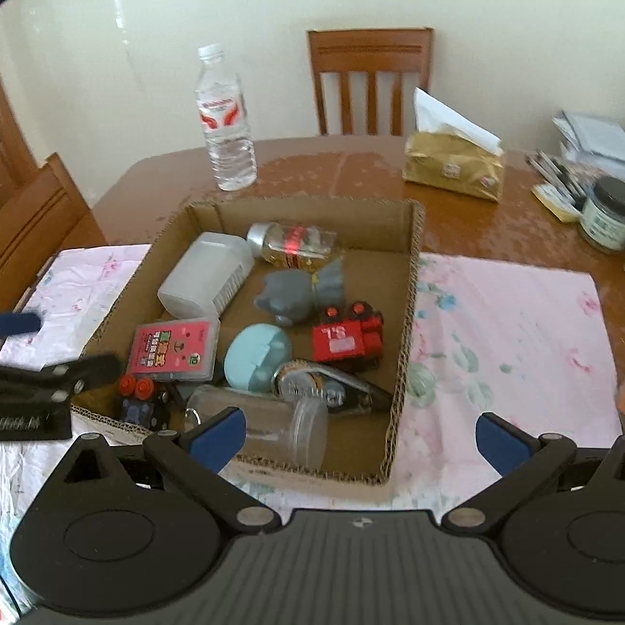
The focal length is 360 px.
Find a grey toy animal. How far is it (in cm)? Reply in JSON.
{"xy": [292, 293], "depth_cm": 27.6}
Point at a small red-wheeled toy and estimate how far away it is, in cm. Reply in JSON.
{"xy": [345, 341], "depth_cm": 25.4}
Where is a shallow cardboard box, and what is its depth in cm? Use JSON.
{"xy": [380, 233], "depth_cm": 34.4}
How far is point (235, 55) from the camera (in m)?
0.893
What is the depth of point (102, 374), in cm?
15.1
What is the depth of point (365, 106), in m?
1.011
